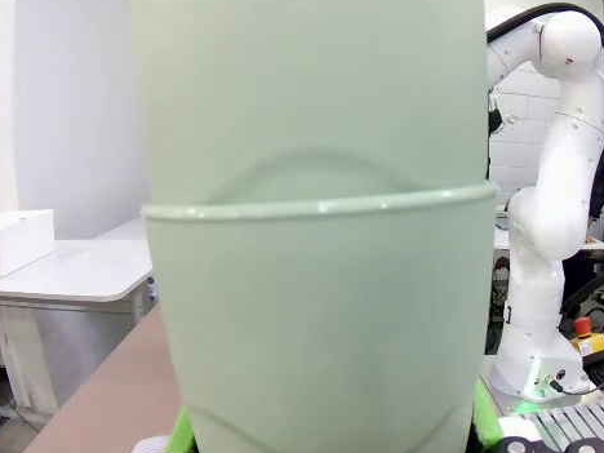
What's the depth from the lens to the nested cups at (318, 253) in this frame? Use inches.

2.7 in

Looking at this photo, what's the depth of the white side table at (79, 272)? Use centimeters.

125.1 cm

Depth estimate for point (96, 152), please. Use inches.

97.1 in

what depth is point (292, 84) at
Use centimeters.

6.8 cm

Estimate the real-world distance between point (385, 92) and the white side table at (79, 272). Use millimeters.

1361 mm

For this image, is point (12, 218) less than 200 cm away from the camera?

Yes

